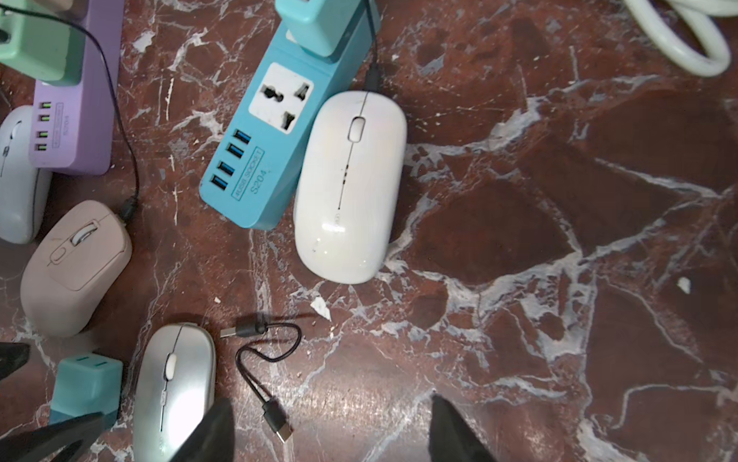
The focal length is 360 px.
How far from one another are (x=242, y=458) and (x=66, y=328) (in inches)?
6.41

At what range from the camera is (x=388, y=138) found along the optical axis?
210 millimetres

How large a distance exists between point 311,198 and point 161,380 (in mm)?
155

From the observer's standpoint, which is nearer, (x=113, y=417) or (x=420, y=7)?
(x=420, y=7)

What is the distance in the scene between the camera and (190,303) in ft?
0.852

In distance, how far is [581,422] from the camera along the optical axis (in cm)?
21.8

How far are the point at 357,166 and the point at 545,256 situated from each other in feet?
0.388

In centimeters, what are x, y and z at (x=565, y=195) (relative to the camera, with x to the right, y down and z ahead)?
(11.1, -2.0, 22.2)

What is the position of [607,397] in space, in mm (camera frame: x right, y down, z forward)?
(126, 82, 217)

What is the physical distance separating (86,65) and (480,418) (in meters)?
0.357

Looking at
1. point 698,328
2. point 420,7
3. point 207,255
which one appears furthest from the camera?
point 207,255

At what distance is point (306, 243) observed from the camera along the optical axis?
21.8 cm

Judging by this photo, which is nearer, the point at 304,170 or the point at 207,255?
the point at 304,170

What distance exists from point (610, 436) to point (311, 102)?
0.239 meters

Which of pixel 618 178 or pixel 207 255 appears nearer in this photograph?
pixel 618 178

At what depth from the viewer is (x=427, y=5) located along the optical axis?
9.29 inches

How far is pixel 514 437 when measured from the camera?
0.733 feet

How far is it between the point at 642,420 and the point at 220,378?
0.252 meters

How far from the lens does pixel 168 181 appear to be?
26.5 centimetres

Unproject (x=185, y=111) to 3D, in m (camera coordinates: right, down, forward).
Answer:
(-0.145, -0.088, 0.264)

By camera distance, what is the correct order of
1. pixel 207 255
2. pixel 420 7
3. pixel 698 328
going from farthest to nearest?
1. pixel 207 255
2. pixel 420 7
3. pixel 698 328

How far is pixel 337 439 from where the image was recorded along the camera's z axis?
0.786ft

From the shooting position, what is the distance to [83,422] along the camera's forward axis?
21.0 cm
